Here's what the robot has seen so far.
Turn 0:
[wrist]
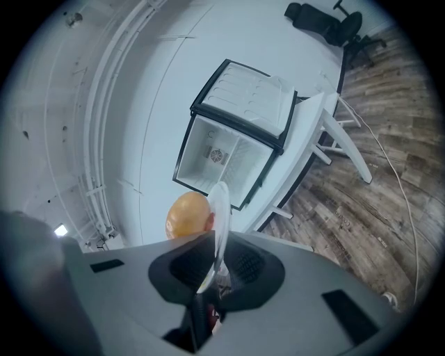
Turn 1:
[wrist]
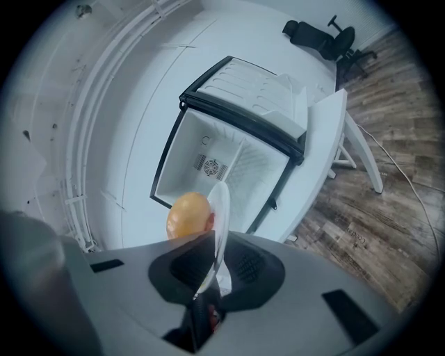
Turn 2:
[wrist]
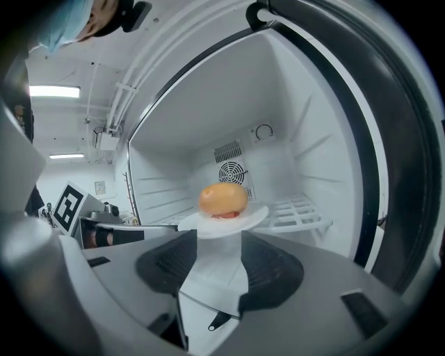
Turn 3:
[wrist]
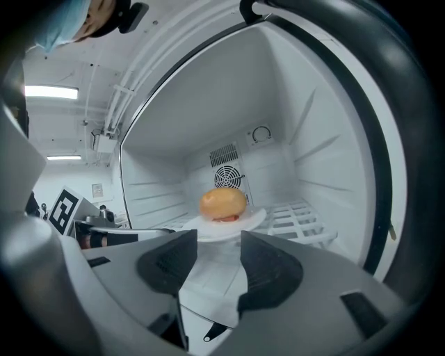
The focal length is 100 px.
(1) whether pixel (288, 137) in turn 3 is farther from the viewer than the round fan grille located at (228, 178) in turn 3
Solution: No.
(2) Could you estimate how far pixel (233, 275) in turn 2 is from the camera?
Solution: 210 millimeters.
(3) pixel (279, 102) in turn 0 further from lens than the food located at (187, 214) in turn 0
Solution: Yes.
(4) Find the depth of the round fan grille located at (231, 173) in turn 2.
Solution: 308 millimeters.
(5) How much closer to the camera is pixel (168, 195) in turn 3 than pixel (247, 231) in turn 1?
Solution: 86 millimeters.
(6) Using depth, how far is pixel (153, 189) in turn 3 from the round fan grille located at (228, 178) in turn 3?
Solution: 217 millimeters.
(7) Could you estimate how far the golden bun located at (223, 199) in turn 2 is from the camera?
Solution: 153 millimeters.
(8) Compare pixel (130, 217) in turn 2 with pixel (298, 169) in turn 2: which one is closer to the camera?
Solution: Pixel (298, 169) in turn 2.
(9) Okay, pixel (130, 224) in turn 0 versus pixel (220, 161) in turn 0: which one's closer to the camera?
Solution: Pixel (220, 161) in turn 0.
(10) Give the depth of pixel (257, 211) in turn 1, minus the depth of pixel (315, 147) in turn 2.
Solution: 290 millimeters.
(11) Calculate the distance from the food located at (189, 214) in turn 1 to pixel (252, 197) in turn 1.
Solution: 415 millimeters.
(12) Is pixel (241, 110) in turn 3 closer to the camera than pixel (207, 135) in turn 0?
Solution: Yes.
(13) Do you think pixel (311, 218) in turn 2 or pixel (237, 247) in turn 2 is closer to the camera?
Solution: Pixel (311, 218) in turn 2.
